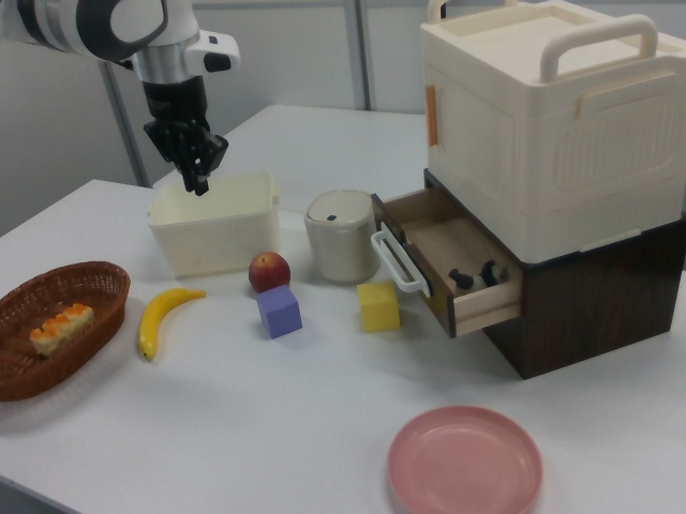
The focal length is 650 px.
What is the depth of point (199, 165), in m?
0.889
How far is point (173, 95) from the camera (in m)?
0.799
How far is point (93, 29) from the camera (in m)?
0.655
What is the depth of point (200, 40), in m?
0.787
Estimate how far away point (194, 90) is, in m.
0.811
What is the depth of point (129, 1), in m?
0.664
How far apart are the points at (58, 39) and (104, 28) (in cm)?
6.0
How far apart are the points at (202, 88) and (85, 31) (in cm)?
18.9
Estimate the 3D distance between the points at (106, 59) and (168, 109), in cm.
12.8
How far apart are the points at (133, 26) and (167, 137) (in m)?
0.205
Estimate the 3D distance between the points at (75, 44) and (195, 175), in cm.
25.7
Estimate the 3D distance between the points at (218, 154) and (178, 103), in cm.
8.9
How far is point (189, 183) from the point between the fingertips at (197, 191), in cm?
1.6
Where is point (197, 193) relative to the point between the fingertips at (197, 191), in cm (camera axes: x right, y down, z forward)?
0.4, 0.5, -1.6
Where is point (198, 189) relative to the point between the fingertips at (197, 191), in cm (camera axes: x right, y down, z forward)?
0.6, -0.1, -2.1
